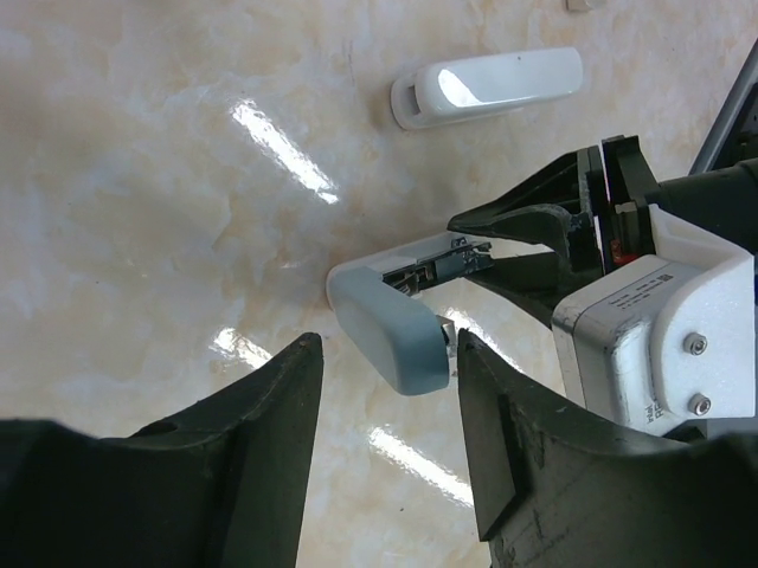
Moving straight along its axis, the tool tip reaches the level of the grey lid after 1.2 cm.
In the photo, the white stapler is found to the right of the gripper.
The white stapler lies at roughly 24.1 cm from the camera.
